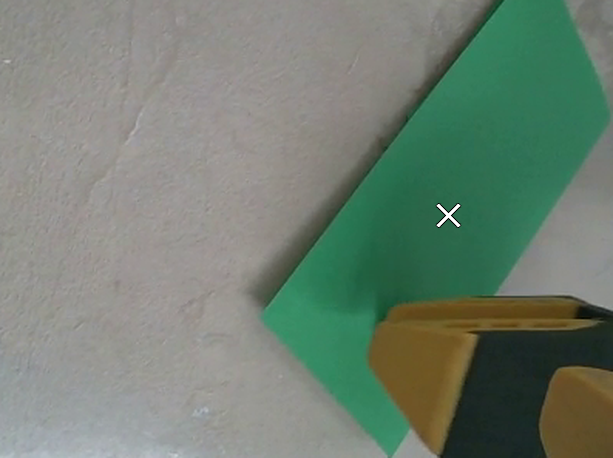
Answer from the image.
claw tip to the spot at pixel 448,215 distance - 179mm.
